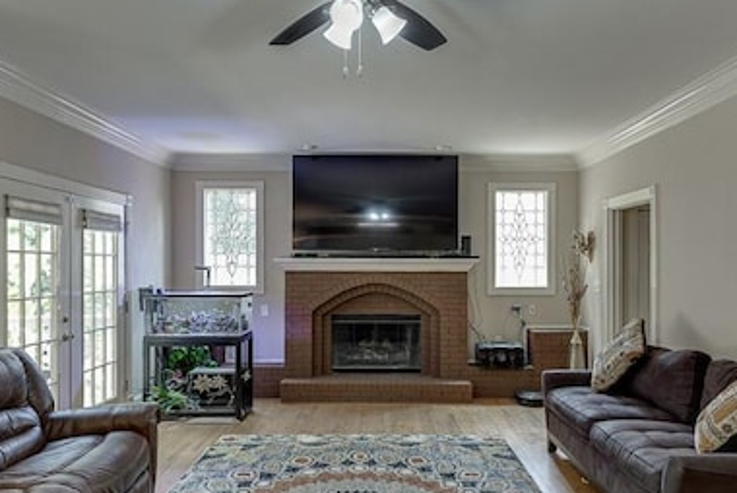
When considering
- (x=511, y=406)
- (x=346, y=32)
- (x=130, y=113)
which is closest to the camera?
(x=346, y=32)

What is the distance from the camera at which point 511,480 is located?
379 centimetres

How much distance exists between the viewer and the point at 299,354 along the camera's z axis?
20.8ft

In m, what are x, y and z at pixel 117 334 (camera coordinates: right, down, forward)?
(-2.45, 0.87, 5.41)

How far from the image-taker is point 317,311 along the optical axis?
6.47 meters

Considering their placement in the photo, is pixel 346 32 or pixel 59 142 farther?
pixel 59 142

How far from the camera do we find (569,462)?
13.8 feet

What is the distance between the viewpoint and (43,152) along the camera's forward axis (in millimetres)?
4201

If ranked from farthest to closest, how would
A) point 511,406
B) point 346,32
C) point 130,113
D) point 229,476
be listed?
point 511,406 → point 130,113 → point 229,476 → point 346,32

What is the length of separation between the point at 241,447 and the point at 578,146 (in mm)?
4655

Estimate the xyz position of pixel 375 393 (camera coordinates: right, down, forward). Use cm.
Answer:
(7, 160, 606)

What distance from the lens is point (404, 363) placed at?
21.9ft

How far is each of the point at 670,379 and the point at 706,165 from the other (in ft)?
5.04

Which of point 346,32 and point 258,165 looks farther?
point 258,165

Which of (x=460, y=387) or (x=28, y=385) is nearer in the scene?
(x=28, y=385)

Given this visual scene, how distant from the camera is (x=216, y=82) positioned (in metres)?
4.01

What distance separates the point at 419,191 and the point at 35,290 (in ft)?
12.8

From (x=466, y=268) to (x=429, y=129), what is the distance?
1.81 meters

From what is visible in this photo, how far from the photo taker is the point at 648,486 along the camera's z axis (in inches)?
108

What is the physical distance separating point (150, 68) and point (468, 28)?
81.4 inches

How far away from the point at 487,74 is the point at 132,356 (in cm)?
435

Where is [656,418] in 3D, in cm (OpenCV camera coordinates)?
(185, 111, 361)

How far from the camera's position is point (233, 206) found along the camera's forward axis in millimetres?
6779
